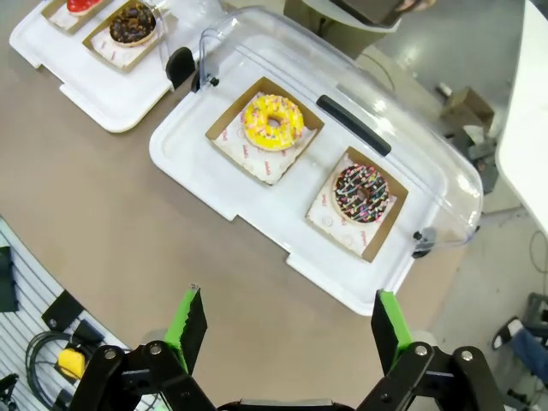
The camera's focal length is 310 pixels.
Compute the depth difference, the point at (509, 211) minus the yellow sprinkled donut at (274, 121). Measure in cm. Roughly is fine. ~31 cm
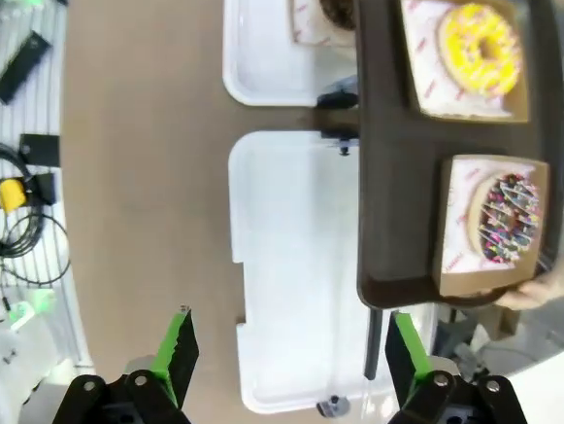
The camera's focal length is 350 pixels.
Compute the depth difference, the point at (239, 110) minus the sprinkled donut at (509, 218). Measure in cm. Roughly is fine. ~18 cm
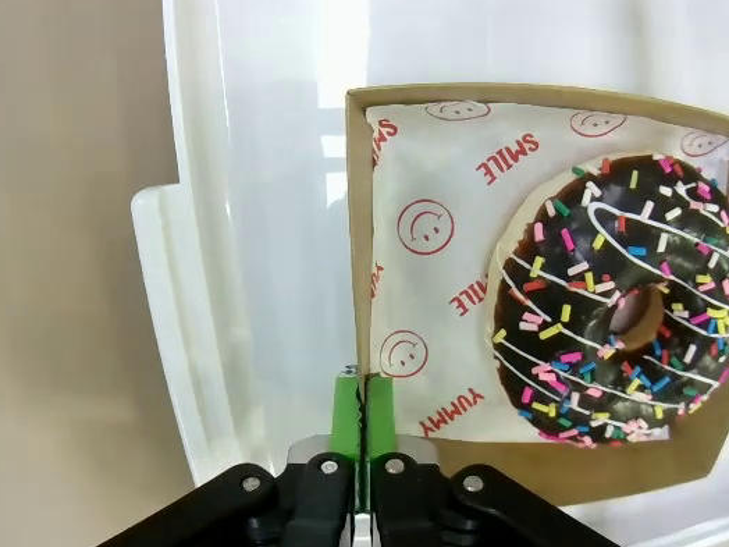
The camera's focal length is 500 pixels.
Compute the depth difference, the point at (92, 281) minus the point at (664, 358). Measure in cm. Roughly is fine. ~3 cm
